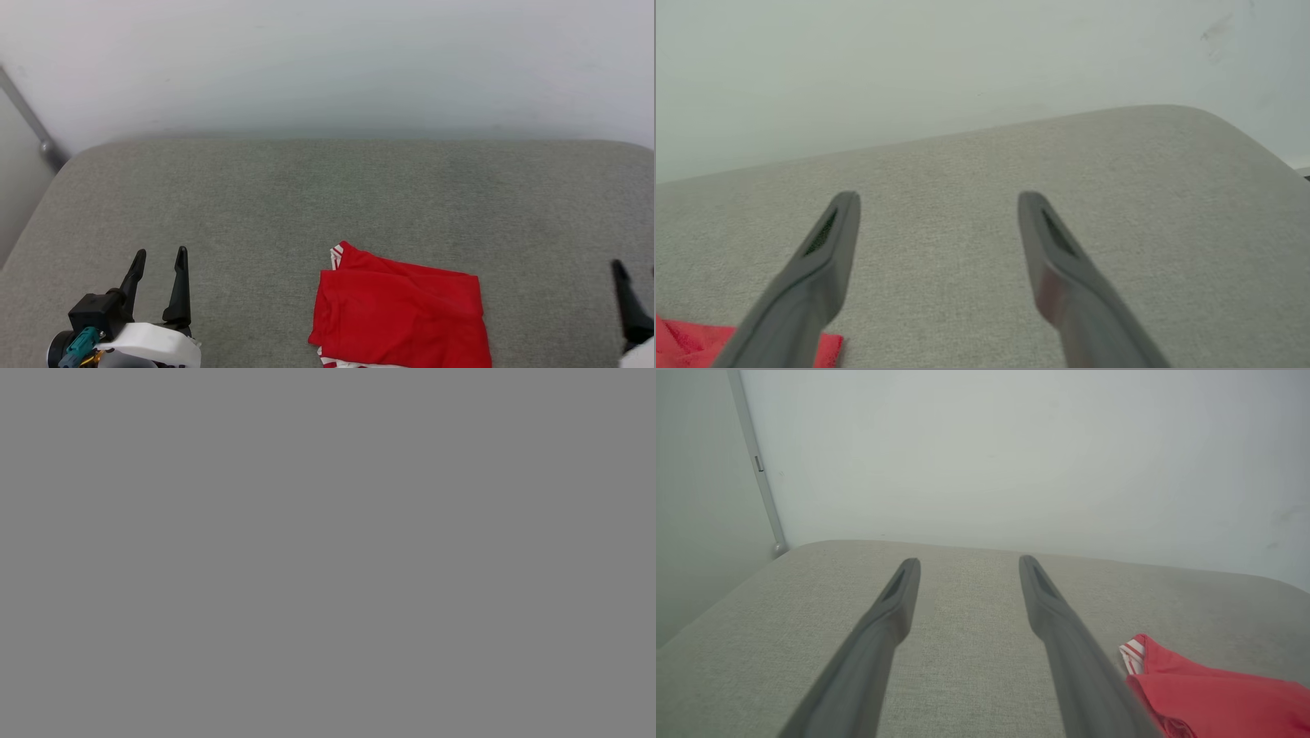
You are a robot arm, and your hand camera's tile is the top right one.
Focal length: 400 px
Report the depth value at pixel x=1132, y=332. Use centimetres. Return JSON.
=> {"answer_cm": 7.2}
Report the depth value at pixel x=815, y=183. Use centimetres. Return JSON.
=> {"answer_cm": 43.9}
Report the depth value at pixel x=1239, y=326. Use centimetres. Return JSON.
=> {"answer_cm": 26.7}
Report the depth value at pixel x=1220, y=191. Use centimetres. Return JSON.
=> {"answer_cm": 37.1}
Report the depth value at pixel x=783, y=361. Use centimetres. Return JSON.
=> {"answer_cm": 6.0}
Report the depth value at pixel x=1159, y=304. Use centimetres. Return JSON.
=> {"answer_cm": 28.2}
